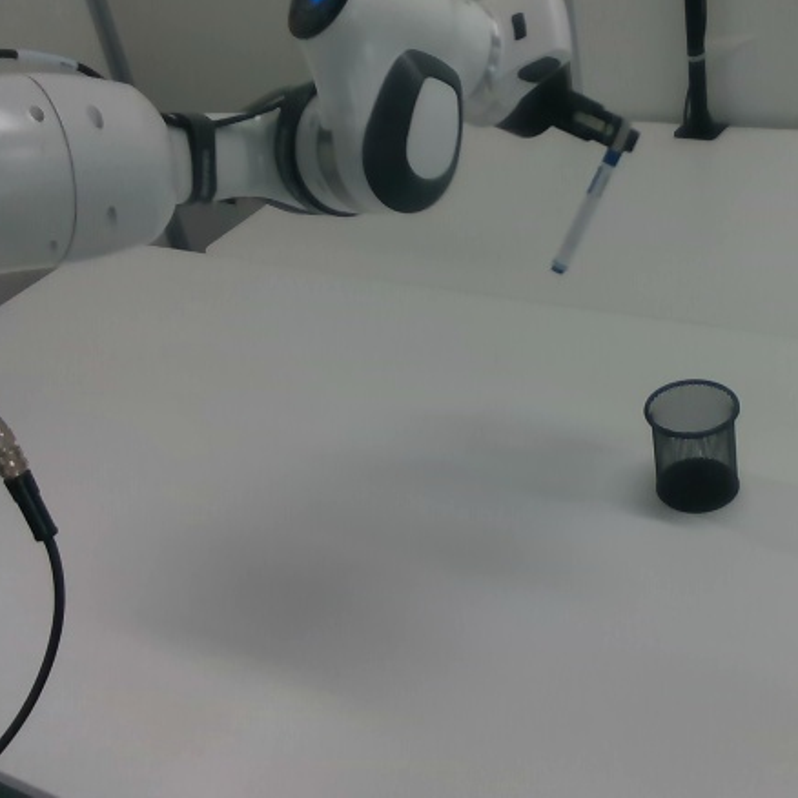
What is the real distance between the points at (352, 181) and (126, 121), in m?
0.191
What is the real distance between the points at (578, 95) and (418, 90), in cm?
21.5
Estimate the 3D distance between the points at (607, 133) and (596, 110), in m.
0.051
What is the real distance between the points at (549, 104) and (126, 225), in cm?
38.9
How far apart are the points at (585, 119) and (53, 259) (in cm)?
46.1
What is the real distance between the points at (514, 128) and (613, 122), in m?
0.083
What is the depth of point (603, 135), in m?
0.929
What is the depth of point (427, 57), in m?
0.791
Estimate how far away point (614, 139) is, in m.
0.948
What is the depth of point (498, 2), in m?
0.854
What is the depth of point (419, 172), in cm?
78.5
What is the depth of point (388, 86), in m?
0.770
